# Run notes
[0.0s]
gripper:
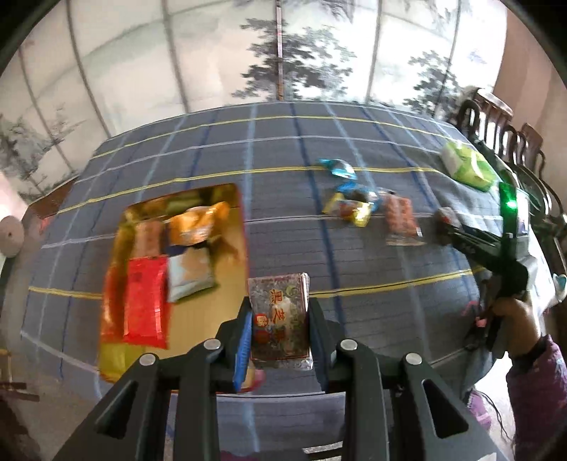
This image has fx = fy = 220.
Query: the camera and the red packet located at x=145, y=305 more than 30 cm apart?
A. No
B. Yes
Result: A. No
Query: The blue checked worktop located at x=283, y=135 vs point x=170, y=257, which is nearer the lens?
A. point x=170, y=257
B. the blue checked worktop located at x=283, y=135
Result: A. point x=170, y=257
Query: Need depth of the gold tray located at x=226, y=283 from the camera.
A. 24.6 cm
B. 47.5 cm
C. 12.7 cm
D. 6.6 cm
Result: A. 24.6 cm
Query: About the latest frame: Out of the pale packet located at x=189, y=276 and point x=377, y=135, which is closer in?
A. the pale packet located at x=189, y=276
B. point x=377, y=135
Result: A. the pale packet located at x=189, y=276
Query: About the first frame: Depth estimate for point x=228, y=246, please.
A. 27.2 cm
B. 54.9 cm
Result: A. 27.2 cm
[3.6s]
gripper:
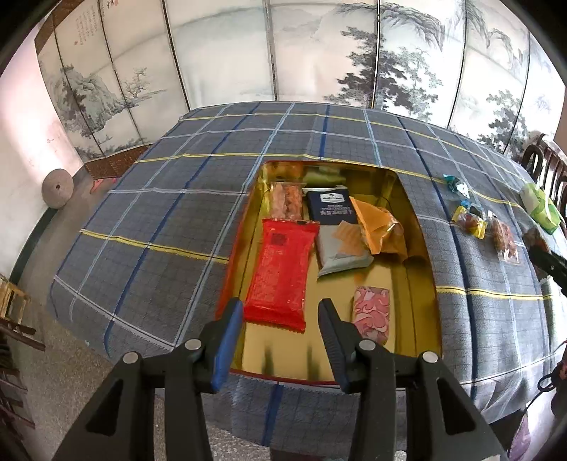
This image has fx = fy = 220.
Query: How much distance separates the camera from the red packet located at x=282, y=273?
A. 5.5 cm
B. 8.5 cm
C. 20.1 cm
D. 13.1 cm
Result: C. 20.1 cm
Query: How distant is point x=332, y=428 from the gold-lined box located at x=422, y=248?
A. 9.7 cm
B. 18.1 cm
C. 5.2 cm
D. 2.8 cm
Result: B. 18.1 cm
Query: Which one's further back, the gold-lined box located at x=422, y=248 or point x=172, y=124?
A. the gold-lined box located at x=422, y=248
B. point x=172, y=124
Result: B. point x=172, y=124
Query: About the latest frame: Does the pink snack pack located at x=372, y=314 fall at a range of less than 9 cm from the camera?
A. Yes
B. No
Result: B. No
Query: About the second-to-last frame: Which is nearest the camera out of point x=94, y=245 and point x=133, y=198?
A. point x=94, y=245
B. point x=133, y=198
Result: A. point x=94, y=245
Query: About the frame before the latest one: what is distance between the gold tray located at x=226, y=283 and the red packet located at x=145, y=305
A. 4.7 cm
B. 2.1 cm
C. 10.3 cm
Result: C. 10.3 cm
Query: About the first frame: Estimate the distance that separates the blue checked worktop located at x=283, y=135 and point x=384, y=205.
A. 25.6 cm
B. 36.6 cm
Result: A. 25.6 cm
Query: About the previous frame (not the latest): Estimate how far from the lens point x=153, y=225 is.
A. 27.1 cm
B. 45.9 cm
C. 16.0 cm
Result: A. 27.1 cm
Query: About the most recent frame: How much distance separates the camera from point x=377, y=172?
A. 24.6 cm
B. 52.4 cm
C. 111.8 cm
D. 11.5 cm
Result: A. 24.6 cm
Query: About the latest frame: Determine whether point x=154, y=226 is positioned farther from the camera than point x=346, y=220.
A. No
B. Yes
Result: B. Yes
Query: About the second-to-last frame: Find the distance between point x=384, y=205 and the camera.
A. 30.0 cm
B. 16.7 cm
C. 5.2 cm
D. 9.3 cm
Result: A. 30.0 cm
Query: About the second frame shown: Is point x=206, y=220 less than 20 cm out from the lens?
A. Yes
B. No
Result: B. No
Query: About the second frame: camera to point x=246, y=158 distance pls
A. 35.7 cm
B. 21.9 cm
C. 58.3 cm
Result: A. 35.7 cm
